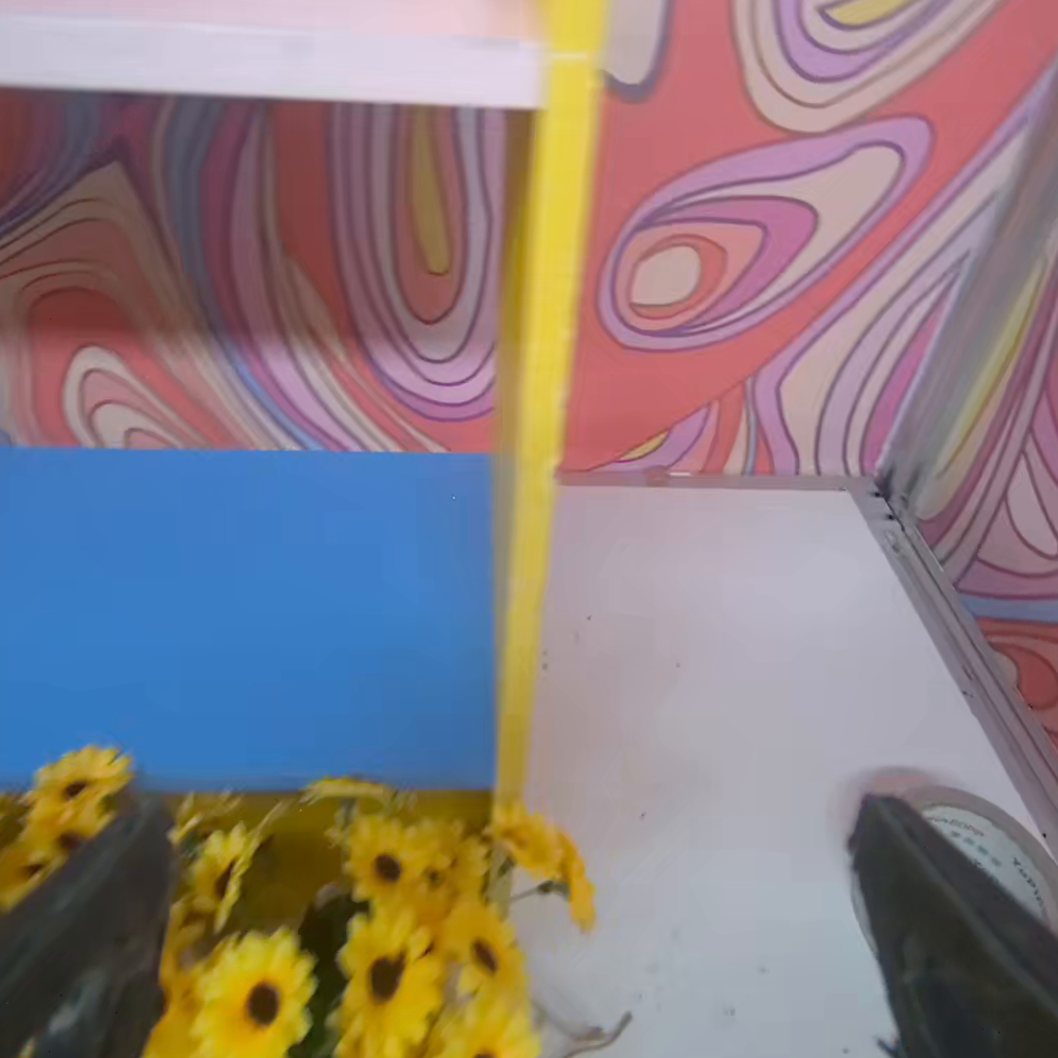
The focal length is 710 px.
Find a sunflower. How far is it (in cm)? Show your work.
Location: (252, 1024)
Opposite edges: (198, 1000), (309, 1000)
Size in pixels = 309 - 198 = 111 px
Physical size ~ 3.7 cm
Depth = focal length * physical size / size in pixels = 710 * 3.7 / 111 = 23.7 cm
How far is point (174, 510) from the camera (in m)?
0.418
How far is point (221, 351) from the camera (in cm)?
62.9
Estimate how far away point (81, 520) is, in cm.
40.6
